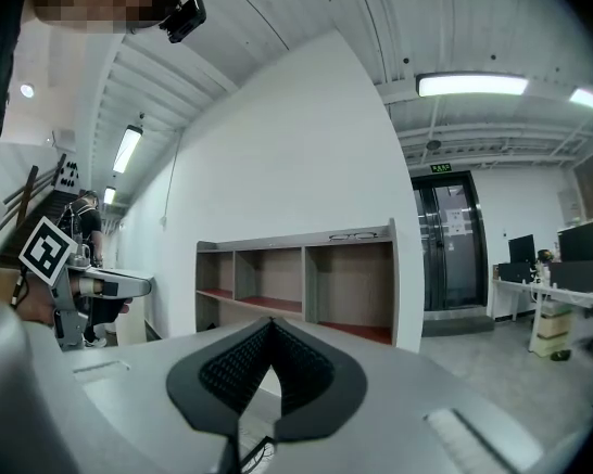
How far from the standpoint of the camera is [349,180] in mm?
581

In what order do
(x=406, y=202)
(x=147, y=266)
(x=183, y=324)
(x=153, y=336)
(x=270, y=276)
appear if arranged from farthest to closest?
(x=147, y=266), (x=153, y=336), (x=183, y=324), (x=270, y=276), (x=406, y=202)

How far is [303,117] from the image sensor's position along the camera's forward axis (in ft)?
2.340

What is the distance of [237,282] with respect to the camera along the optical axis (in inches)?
24.32

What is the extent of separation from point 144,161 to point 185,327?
2.879m

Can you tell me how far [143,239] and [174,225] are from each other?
115.4 centimetres

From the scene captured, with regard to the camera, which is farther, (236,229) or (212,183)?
(212,183)

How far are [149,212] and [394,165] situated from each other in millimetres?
2682

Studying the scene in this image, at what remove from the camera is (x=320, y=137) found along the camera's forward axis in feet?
2.149

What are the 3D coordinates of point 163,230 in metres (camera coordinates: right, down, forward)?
(-1.346, -0.072, 1.351)

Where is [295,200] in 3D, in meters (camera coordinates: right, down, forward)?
(-0.001, -0.153, 0.672)

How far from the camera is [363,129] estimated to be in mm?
574

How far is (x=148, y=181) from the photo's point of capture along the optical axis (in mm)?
2080

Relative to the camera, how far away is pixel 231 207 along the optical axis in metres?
0.856

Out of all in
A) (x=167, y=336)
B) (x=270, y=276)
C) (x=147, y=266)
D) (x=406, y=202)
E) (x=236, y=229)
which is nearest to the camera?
(x=406, y=202)

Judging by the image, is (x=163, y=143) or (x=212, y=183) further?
(x=163, y=143)

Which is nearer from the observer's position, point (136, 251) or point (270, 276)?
point (270, 276)

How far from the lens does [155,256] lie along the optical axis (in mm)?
1388

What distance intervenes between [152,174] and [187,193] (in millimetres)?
1782

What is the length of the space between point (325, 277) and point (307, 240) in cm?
15.1

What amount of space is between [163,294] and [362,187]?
1.774 metres

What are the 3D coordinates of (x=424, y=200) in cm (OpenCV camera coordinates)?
(224.4, -64.0, 251.7)

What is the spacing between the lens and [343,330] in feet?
1.561
